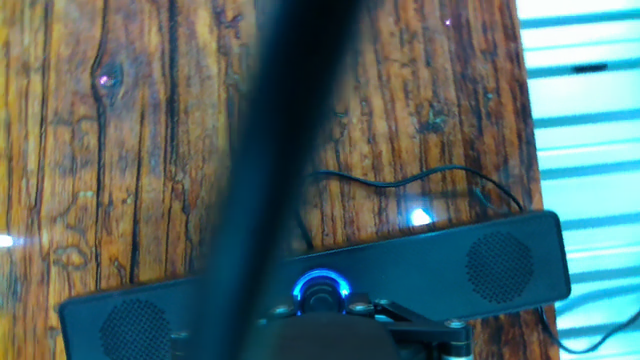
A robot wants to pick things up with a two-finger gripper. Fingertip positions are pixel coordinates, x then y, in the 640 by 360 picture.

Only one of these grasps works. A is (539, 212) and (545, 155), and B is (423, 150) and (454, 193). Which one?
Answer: B

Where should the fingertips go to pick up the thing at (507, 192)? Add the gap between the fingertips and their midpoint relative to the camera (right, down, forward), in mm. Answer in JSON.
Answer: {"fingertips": [[458, 188], [462, 153]], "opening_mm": 27, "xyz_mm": [103, -12, 340]}

